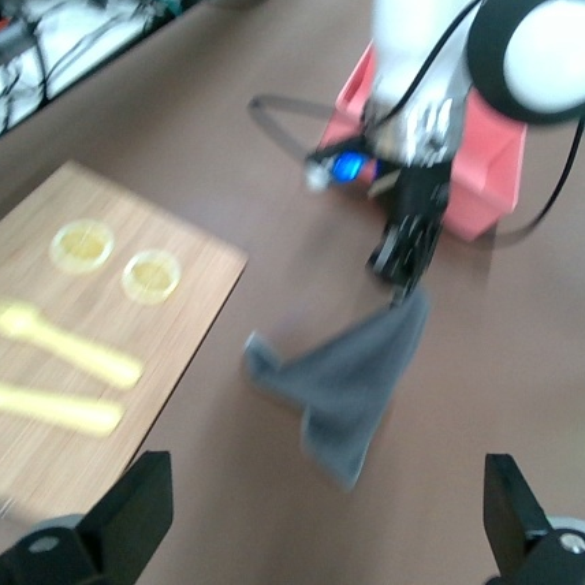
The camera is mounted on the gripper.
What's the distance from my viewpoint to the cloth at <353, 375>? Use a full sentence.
In this image, the depth of the cloth at <353, 375> is roughly 60.0 cm.
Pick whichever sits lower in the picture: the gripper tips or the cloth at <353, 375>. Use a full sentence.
In the picture, the gripper tips appear lower than the cloth at <353, 375>.
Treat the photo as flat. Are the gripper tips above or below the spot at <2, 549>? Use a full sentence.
In the photo, the gripper tips are above the spot at <2, 549>.
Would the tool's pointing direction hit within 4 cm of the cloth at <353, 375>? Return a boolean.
False
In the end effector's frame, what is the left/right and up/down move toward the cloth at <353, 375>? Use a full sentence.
The in-plane displacement from the gripper axis to the cloth at <353, 375> amounts to 0.2 cm left and 10.3 cm down.
